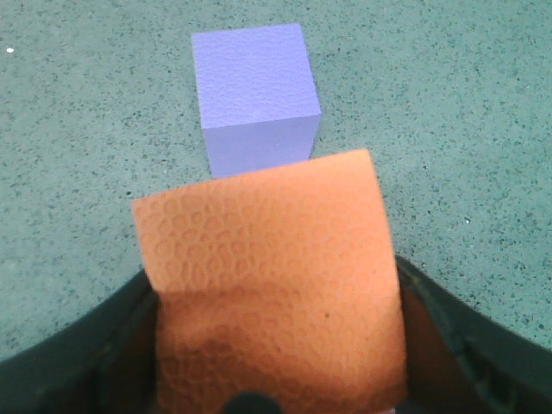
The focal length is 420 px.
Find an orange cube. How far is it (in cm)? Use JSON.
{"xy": [272, 285], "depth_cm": 9.3}
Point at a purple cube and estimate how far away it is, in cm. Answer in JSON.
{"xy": [254, 91], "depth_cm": 21.5}
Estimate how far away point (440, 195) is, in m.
0.263
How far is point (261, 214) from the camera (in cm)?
9.6
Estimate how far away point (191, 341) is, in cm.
9.0
